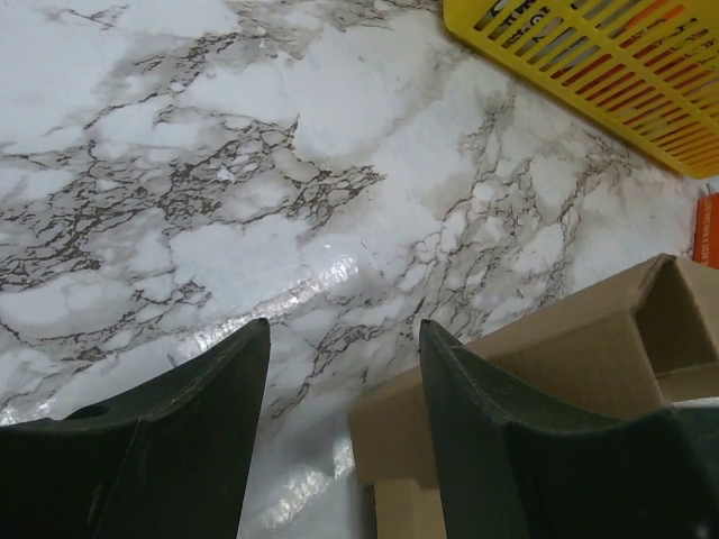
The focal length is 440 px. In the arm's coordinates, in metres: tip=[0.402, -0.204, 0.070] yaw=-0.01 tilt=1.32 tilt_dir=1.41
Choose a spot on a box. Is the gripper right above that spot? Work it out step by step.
Box: pixel (625, 348)
Going straight down, the gripper lands at: (286, 358)
Gap right in the picture ~ 0.032 m
Gap up in the picture ~ -0.018 m (measured in the arm's xy plane; from this camera angle, the point appears above the landing spot)
Picture right, in the arm's axes = (cos(yaw), sin(yaw)) = (cos(-0.01), sin(-0.01)) = (1.000, -0.010)
Picture up, in the arm's axes = (-sin(yaw), cos(yaw)) = (0.010, 1.000)
Move = gap right * picture right + gap up * picture up = 0.032 * (1.000, -0.010) + (-0.018) * (0.010, 1.000) = (0.032, -0.018) m
New position = tip + move = (0.402, -0.204) + (0.032, -0.018) = (0.434, -0.222) m
Length of the move = sqrt(0.032**2 + (-0.018)**2) = 0.037 m
Lined up (within 0.02 m)? 0.037 >= 0.02, so no
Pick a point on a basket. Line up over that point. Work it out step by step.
Basket: pixel (633, 62)
Going straight down, the gripper lands at: (286, 358)
Gap right in the picture ~ 0.233 m
Gap up in the picture ~ 0.239 m
Picture right, in the arm's axes = (cos(yaw), sin(yaw)) = (cos(-0.01), sin(-0.01)) = (1.000, -0.010)
Picture up, in the arm's axes = (-sin(yaw), cos(yaw)) = (0.010, 1.000)
Move = gap right * picture right + gap up * picture up = 0.233 * (1.000, -0.010) + 0.239 * (0.010, 1.000) = (0.235, 0.237) m
New position = tip + move = (0.402, -0.204) + (0.235, 0.237) = (0.637, 0.033) m
Length of the move = sqrt(0.235**2 + 0.237**2) = 0.334 m
Lined up before the move (within 0.02 m)? 0.334 >= 0.02, so no
